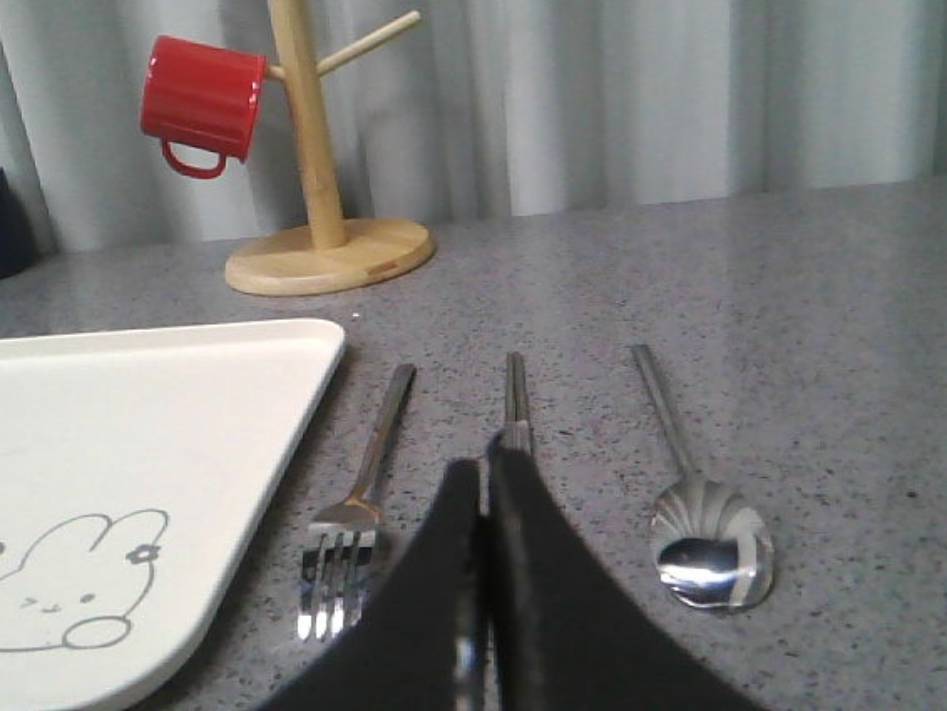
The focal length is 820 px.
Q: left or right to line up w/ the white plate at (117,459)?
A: left
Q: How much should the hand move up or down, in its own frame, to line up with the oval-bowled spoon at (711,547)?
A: 3.6 inches down
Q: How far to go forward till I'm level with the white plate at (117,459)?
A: approximately 8.2 inches
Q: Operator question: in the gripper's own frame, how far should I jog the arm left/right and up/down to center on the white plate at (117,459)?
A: 6.2 inches left, 4.8 inches down
